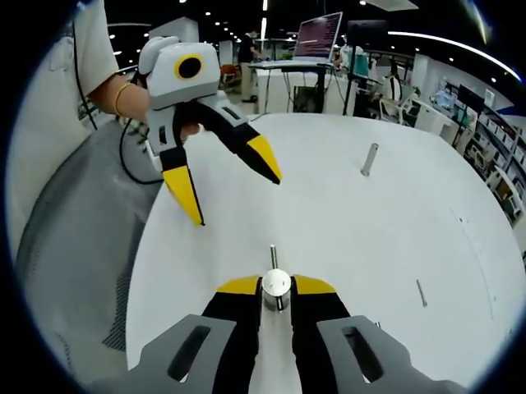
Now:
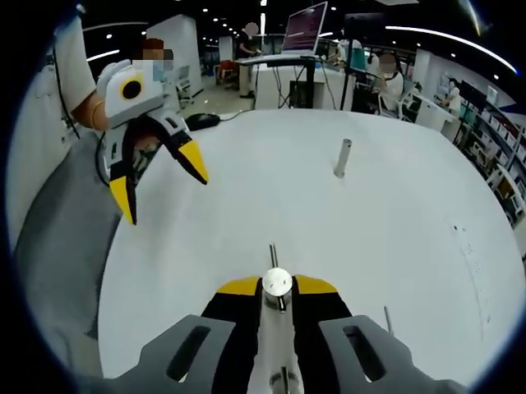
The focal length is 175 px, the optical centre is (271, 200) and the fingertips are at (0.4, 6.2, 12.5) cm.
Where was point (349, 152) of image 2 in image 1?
[375, 155]
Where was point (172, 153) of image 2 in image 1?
[229, 146]
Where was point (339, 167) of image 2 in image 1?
[365, 167]
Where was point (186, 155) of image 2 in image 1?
[258, 150]
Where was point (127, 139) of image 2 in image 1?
[176, 124]
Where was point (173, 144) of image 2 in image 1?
[236, 136]
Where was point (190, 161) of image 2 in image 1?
[262, 156]
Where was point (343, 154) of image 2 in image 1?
[370, 156]
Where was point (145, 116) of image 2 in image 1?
[196, 102]
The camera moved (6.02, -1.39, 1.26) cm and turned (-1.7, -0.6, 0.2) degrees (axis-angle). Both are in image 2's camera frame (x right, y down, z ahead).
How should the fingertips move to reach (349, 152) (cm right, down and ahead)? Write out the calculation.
In image 1: (375, 155)
Lens distortion: too large to triangulate
Estimated depth: about 23.2 cm
Right of the camera: about 11.3 cm
Down from the camera: about -7.0 cm
From the fingertips = (right, down, depth) - fingertips = (11.3, -7.0, 23.2) - (0.4, 6.2, 12.5) = (10.9, -13.2, 10.7) cm
Between the fingers? no
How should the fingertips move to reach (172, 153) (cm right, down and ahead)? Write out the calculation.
In image 1: (229, 146)
Lens distortion: too large to triangulate
Estimated depth: about 15.9 cm
Right of the camera: about -10.6 cm
Down from the camera: about -5.0 cm
From the fingertips = (right, down, depth) - fingertips = (-10.6, -5.0, 15.9) - (0.4, 6.2, 12.5) = (-11.0, -11.2, 3.4) cm
Between the fingers? no
